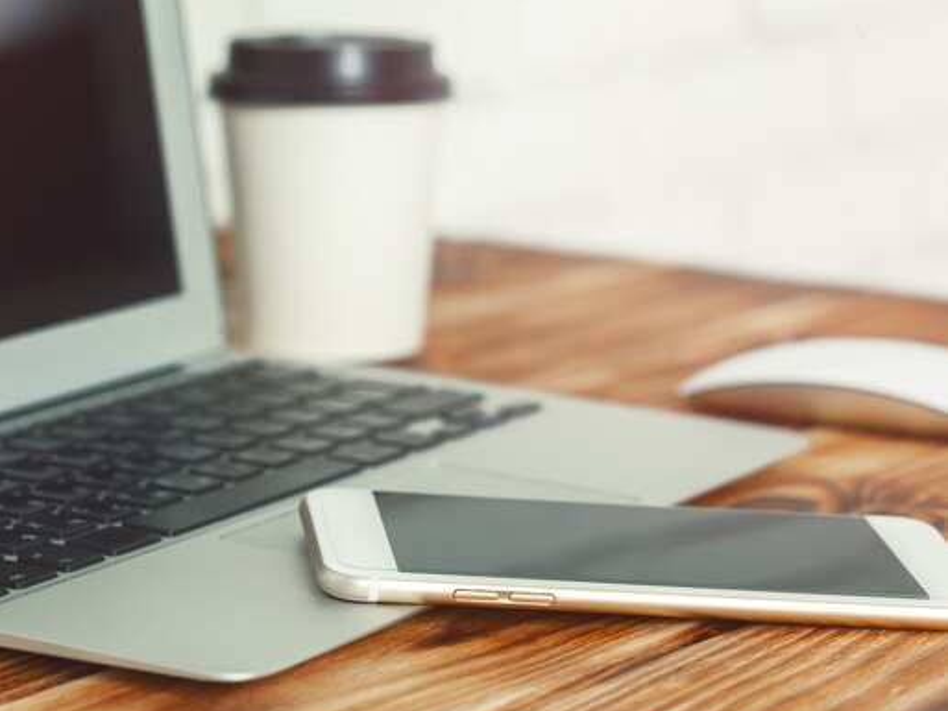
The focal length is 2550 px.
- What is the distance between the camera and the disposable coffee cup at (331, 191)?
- 788 millimeters
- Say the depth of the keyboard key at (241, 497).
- 614 millimeters
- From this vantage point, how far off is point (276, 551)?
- 582 millimeters
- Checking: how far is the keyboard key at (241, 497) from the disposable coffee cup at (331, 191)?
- 195 millimeters
